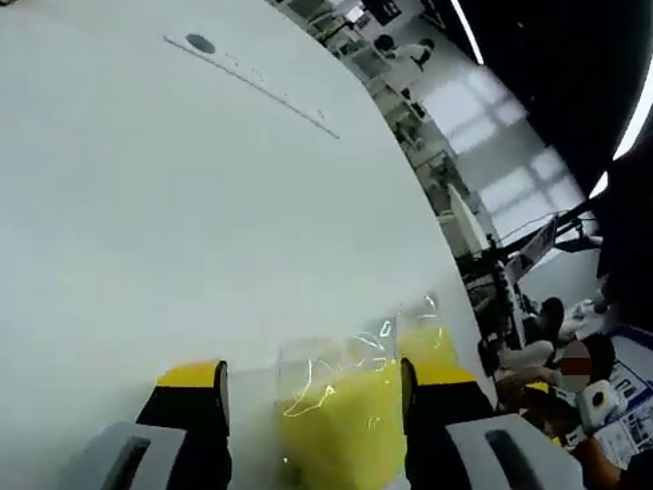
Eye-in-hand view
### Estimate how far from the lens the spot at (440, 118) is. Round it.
About 452 cm.

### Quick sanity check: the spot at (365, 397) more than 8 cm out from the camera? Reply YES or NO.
YES.

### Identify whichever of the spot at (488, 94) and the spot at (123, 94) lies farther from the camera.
The spot at (488, 94).

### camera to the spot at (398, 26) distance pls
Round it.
About 494 cm.

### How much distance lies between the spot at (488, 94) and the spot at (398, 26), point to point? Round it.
About 278 cm.

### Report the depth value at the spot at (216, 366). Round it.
About 10 cm.

